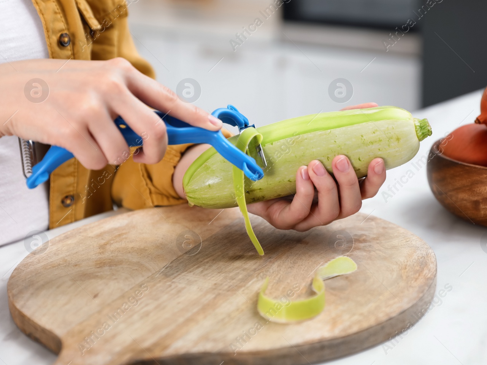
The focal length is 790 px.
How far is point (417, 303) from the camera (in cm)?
56.6
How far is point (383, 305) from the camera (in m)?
0.562
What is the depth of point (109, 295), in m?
0.589
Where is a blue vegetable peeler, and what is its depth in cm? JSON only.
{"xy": [173, 138], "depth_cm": 59.4}
